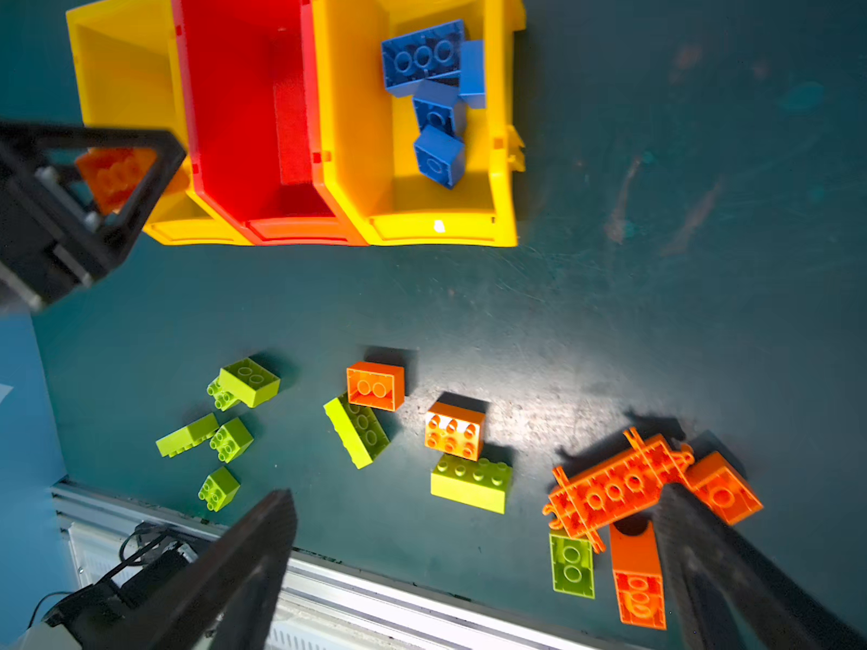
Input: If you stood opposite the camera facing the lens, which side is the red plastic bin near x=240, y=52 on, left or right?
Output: Right
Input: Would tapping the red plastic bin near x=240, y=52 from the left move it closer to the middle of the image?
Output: Yes
